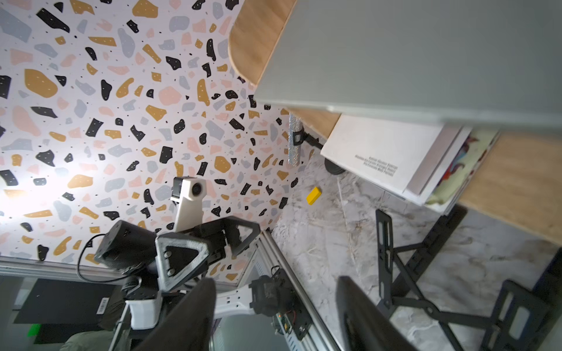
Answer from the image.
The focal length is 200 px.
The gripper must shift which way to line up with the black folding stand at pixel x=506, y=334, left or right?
Right
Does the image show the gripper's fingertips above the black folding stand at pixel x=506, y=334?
Yes
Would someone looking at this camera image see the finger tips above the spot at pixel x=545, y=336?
Yes
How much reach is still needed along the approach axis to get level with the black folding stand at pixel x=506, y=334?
2.4 inches
